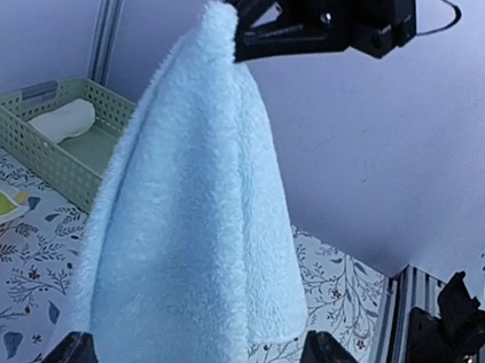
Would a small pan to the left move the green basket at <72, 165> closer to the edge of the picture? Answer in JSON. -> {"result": "no"}
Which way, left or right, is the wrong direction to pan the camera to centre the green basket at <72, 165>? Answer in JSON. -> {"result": "right"}
